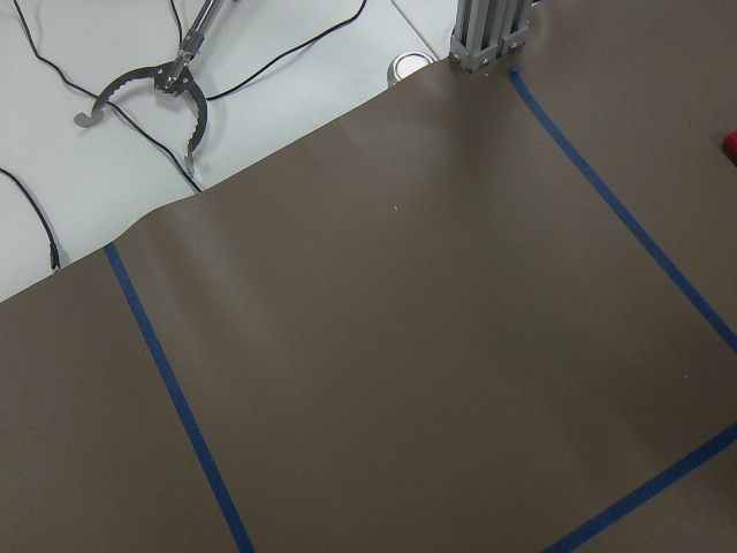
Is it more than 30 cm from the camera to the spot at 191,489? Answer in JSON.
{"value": true}

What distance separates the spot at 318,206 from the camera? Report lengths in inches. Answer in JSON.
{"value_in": 18.9}

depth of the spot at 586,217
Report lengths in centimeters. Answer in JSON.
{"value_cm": 45.8}

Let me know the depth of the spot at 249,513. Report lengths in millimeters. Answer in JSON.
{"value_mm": 405}

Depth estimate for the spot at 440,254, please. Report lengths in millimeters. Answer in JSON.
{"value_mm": 458}

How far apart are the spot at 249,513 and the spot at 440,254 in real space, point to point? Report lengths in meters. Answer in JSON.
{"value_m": 0.256}

